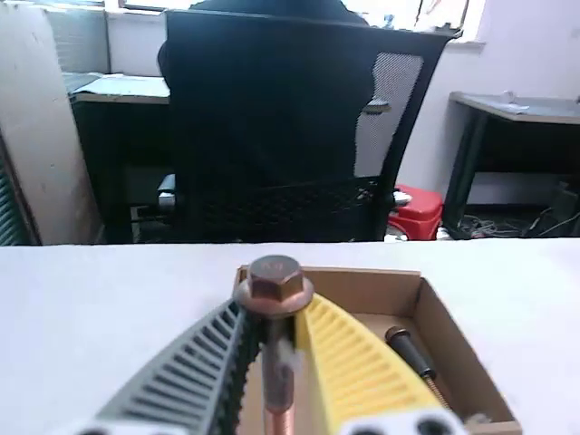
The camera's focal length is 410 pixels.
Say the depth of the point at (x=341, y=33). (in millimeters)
590 mm.
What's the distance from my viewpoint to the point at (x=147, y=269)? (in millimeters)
454 mm.
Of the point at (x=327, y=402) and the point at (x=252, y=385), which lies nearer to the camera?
The point at (x=327, y=402).
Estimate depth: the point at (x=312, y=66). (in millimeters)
610 mm.
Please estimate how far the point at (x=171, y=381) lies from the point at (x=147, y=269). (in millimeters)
387 mm.
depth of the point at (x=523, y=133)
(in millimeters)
1883 mm.
